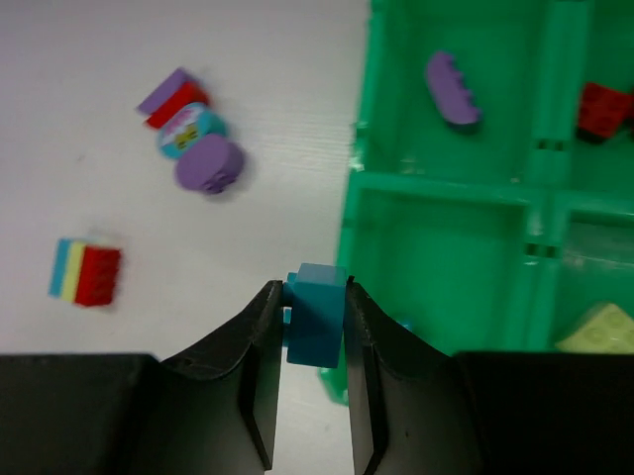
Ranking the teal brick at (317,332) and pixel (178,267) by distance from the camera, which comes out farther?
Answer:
Pixel (178,267) is further away.
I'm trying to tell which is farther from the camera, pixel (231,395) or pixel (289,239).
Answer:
Pixel (289,239) is deeper.
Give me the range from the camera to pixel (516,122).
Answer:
Approximately 297 millimeters.
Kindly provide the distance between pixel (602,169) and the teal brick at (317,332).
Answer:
It's about 266 millimeters.
